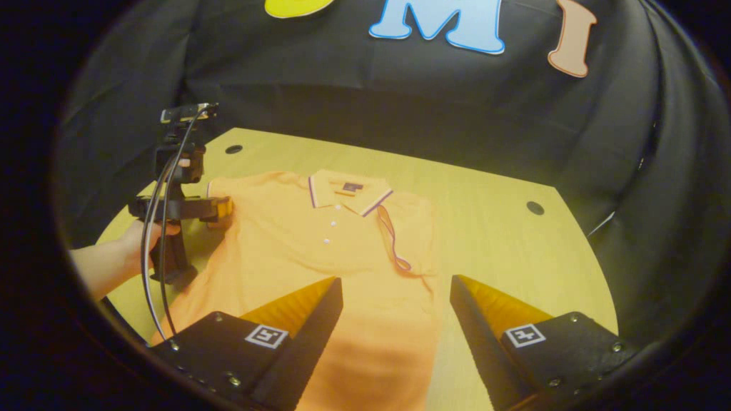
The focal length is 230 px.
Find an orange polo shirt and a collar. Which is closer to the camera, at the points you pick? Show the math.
Orange polo shirt: pixel (322, 225), depth ≈ 36.0 cm
Collar: pixel (328, 181), depth ≈ 45.6 cm
Compare the depths: 36.0 < 45.6
Closer to the camera: orange polo shirt
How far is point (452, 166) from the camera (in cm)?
61.3
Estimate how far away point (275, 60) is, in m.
0.511
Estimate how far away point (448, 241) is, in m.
0.375
